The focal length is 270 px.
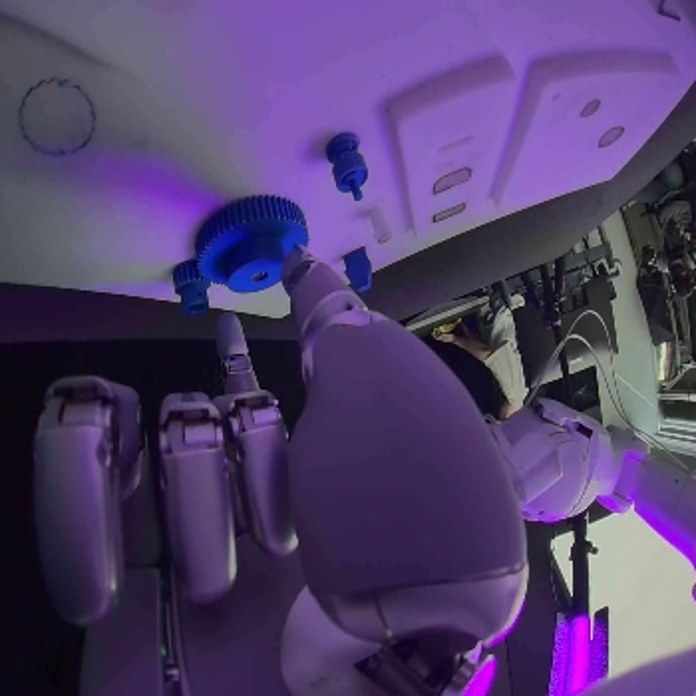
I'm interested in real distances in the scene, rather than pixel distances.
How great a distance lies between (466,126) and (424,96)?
26 mm

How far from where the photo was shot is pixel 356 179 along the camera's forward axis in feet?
0.329

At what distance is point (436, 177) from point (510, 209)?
0.118 metres

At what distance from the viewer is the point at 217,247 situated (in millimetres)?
112

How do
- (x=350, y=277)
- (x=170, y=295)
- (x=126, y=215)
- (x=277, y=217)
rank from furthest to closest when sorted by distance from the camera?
(x=350, y=277), (x=170, y=295), (x=277, y=217), (x=126, y=215)

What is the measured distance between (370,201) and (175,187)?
104 mm

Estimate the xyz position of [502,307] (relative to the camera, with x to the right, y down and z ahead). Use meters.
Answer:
(0.793, -0.172, 1.265)

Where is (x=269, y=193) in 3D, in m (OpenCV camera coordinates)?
(-0.034, -0.057, 0.112)

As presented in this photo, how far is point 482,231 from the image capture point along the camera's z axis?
0.249 m

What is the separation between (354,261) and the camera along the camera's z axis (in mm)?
200

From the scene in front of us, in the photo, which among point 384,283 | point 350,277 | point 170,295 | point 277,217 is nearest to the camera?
point 277,217

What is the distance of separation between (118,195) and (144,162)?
17 mm

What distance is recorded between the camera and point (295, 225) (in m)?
0.123

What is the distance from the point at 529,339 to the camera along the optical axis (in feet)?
4.001

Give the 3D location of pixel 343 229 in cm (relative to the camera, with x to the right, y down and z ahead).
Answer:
(-0.2, -6.1, 16.8)

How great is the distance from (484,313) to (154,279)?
5.390ft

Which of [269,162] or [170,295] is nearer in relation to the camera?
[269,162]

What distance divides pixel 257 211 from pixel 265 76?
0.169 ft

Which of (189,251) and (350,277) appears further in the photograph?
(350,277)

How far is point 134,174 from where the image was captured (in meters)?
0.066

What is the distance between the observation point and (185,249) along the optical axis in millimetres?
118

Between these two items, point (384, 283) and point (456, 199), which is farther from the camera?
point (384, 283)

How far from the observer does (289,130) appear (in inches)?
3.33
